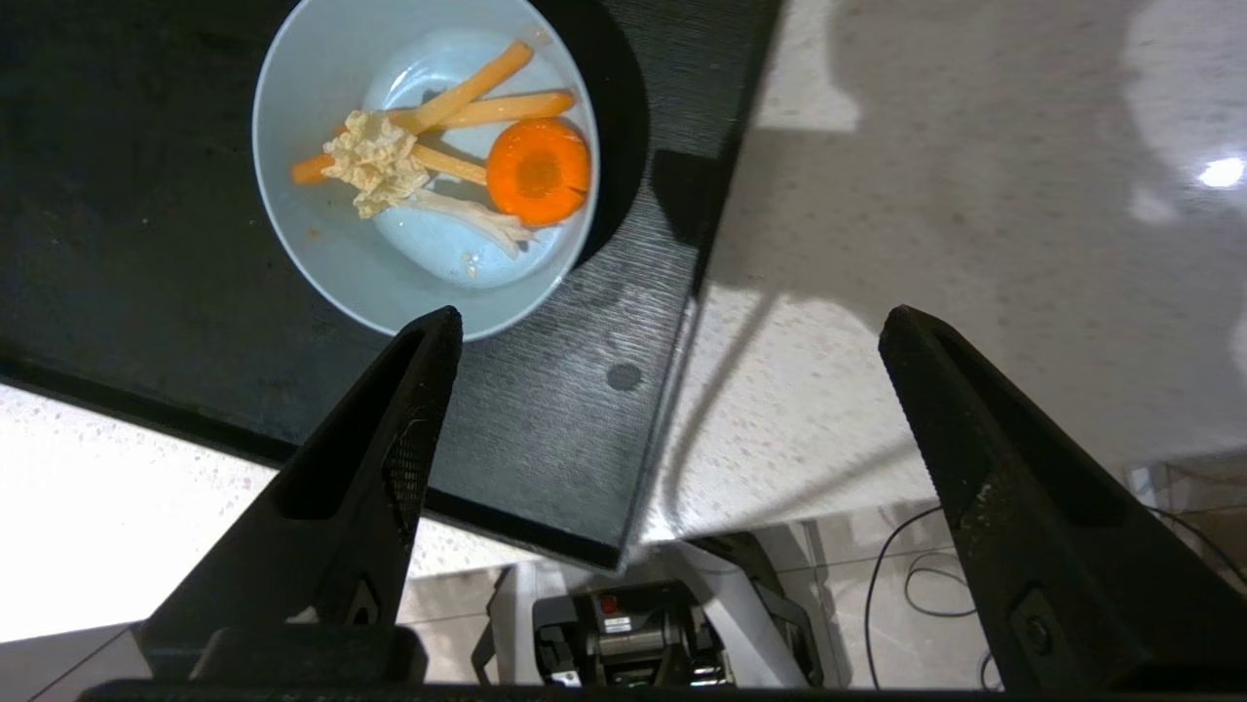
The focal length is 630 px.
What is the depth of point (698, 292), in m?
0.243
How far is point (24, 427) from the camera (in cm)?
30.5
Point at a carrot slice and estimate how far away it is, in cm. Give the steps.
Pixel: (539, 154)
Opposite edges: (538, 119), (538, 225)
Apparent span = 225 - 119 = 106 px
True span ≈ 3.7 cm
Depth = focal length · true span / apparent span = 630 · 3.7 / 106 = 22.0 cm
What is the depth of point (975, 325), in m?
0.231
